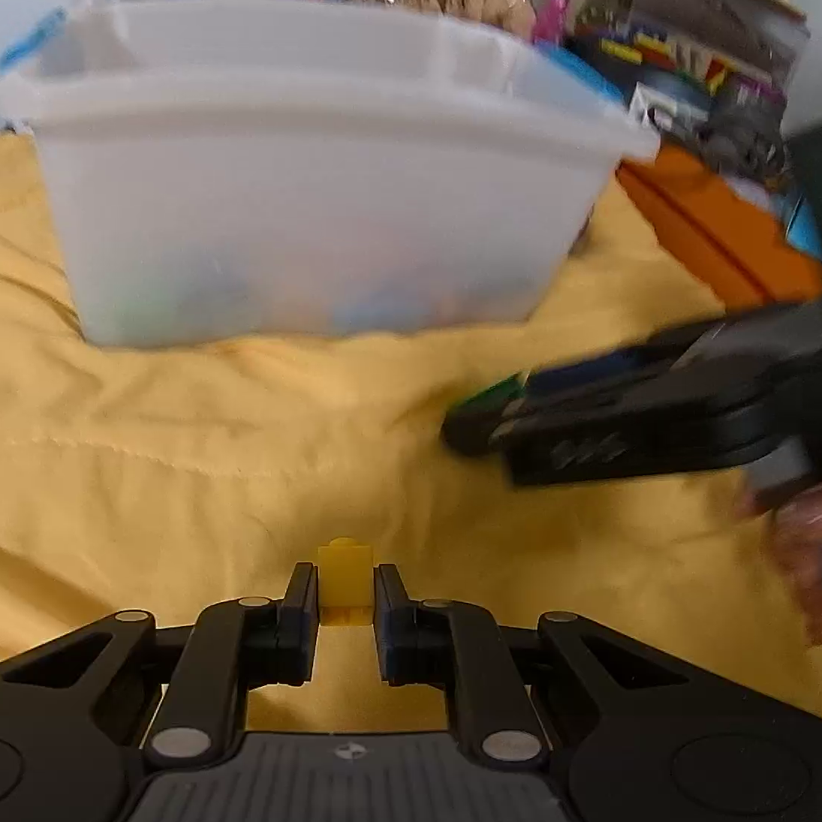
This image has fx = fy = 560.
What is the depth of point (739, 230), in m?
0.336
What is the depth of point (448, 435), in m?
0.226
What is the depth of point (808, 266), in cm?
28.1
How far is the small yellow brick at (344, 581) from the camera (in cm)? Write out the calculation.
Physical size ~ 2.3 cm
Opposite edges: (344, 537), (344, 626)
Size in the image = 626 - 537 = 89 px
Distance = focal length * physical size / size in the image = 560 * 2.3 / 89 = 14.5 cm
